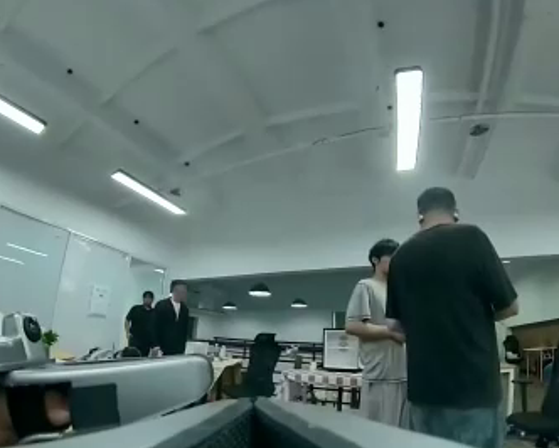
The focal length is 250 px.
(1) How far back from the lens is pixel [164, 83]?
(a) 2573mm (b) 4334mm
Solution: a
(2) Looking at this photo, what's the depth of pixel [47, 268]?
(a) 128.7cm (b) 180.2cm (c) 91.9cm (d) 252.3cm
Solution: d
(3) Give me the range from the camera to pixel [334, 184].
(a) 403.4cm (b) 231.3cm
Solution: a
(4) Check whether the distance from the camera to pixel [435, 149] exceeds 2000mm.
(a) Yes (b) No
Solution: a
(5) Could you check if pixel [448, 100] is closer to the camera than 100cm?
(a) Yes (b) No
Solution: b
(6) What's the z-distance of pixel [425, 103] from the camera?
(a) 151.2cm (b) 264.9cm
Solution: b
